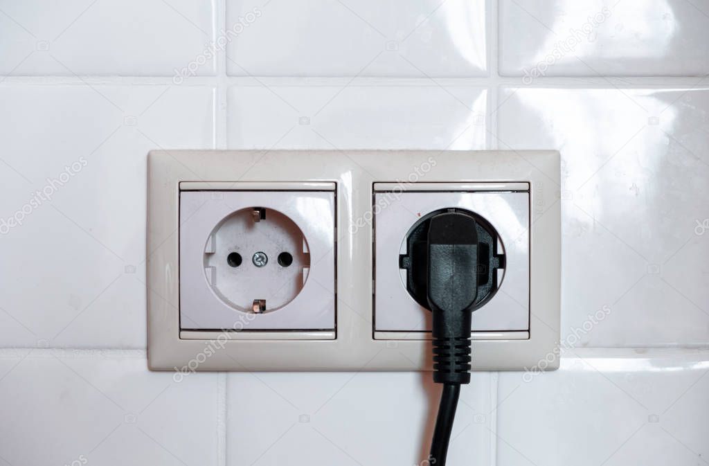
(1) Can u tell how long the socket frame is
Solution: 15.1 cm or so.
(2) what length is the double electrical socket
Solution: I'd say 15.0 cm.
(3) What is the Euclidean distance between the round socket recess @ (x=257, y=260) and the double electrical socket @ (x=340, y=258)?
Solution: I'd say 3.3 cm.
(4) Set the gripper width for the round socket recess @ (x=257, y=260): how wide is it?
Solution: 4.0 cm or so.
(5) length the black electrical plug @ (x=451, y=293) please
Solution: My estimate is 5.8 cm.
